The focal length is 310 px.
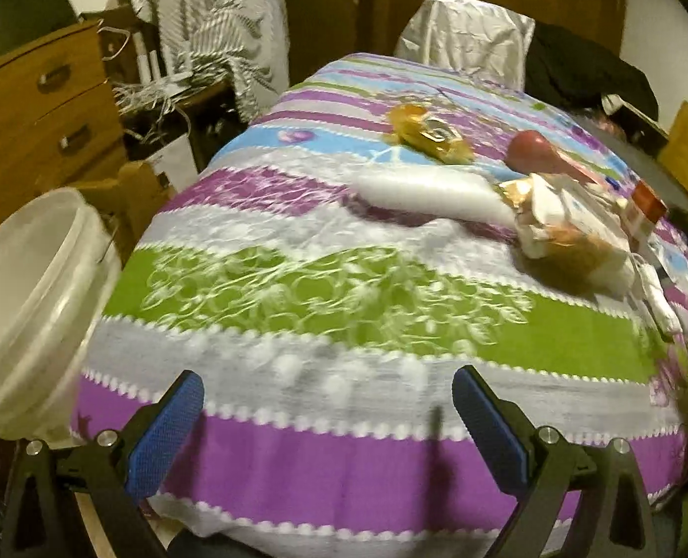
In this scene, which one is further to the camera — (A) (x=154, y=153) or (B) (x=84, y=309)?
(A) (x=154, y=153)

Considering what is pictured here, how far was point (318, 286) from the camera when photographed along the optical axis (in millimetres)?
161

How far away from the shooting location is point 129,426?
0.210 ft

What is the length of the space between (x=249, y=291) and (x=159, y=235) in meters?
0.10

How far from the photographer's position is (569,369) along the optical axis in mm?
141

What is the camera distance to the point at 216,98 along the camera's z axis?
3.106 feet

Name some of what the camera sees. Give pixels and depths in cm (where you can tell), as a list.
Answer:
- striped bed [326,299]: 15.6 cm
- apple [532,151]: 30.7 cm
- white bucket [15,309]

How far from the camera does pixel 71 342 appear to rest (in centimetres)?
14.3

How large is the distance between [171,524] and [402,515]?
106 millimetres

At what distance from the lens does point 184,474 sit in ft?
0.33

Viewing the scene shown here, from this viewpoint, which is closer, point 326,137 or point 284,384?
point 284,384

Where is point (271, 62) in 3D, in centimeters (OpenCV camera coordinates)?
(-37.7, -120.0, 132.8)

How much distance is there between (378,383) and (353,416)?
0.02 meters

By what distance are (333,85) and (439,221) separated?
0.48 m

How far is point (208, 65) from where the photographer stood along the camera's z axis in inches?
36.92

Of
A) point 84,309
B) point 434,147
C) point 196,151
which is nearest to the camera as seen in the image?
point 84,309

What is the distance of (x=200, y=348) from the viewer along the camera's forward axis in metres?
0.13

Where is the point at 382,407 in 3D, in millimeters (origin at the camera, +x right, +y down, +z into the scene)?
(17, 57, 125)
